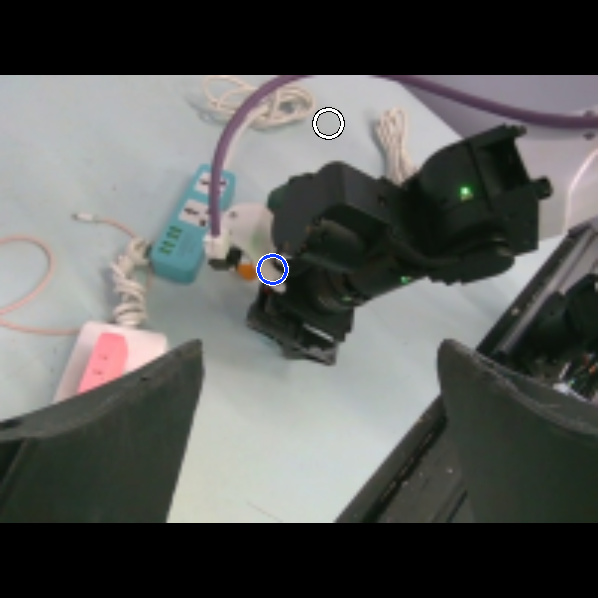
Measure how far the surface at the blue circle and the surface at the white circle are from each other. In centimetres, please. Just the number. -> 43.4
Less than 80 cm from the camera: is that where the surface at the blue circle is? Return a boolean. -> true
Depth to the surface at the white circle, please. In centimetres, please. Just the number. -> 66.4
